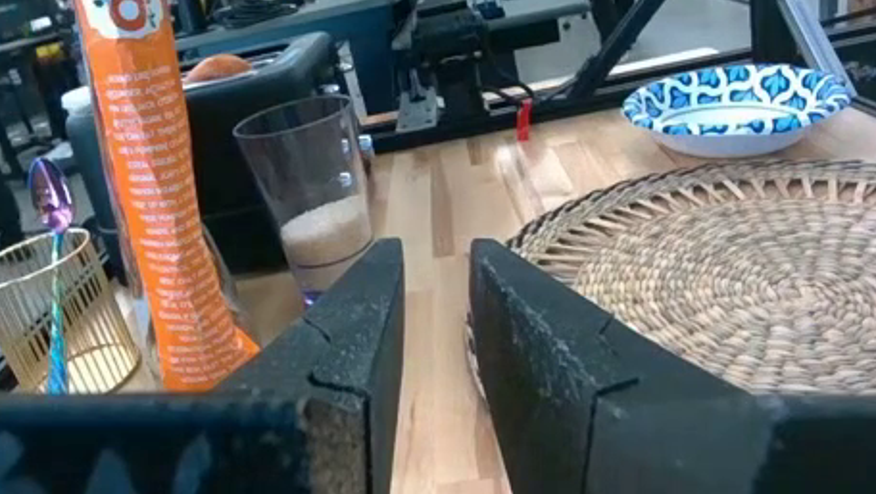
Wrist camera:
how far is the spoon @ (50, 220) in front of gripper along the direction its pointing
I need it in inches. about 12.1 inches
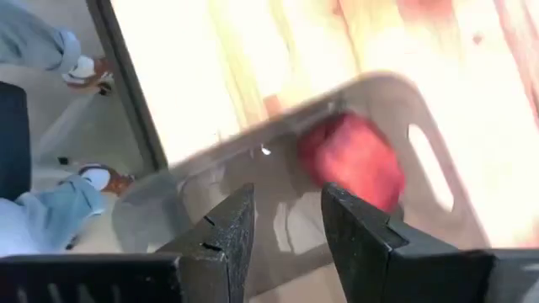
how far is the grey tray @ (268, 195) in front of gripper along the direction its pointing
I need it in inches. about 4.5 inches
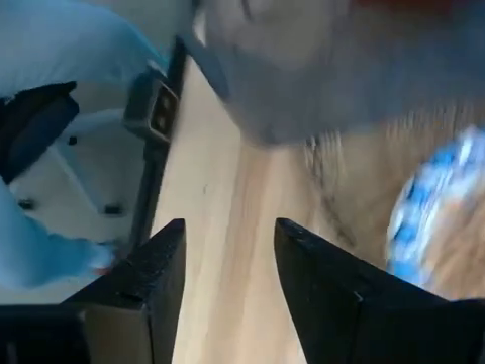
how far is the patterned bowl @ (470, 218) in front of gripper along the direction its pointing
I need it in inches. about 4.5 inches
